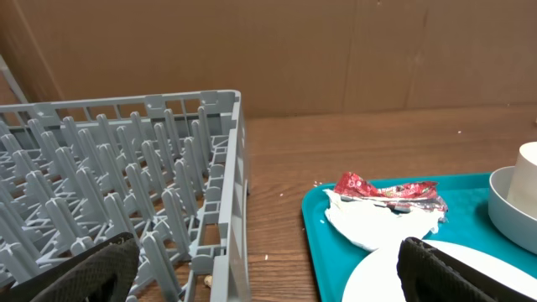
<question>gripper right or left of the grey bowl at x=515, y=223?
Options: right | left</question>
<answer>left</answer>
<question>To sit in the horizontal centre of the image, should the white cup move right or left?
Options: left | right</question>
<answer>left</answer>
